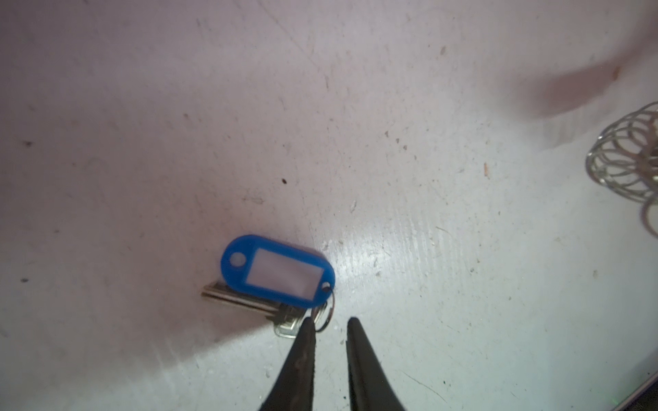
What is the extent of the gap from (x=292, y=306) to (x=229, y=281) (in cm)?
3.0

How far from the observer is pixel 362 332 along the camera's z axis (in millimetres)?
84

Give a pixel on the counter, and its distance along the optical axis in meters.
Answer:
(463,284), 0.137 meters

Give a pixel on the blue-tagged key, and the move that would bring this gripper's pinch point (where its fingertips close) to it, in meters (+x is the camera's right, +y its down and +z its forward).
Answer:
(278, 276), offset (-0.022, -0.021, 0.006)

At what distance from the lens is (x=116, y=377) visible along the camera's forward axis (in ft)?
0.29

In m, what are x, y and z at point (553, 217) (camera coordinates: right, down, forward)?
(0.145, 0.010, 0.150)

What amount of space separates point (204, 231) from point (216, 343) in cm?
4.7

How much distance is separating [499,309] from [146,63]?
21.7cm

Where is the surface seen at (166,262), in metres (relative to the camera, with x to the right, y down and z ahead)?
(-0.062, 0.021, 0.086)

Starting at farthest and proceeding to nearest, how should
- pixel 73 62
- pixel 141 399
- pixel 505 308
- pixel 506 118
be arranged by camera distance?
pixel 505 308 > pixel 506 118 > pixel 141 399 > pixel 73 62

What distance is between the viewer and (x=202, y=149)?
0.08m

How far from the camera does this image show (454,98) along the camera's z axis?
10.9 cm

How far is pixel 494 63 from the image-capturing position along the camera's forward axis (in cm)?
11.2

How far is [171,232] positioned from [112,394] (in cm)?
6.5

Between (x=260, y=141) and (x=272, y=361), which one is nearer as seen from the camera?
(x=260, y=141)

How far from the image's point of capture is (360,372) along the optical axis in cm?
6.7

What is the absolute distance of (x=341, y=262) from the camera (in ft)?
0.36

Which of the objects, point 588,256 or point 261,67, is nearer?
point 261,67

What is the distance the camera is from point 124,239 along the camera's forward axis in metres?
0.08
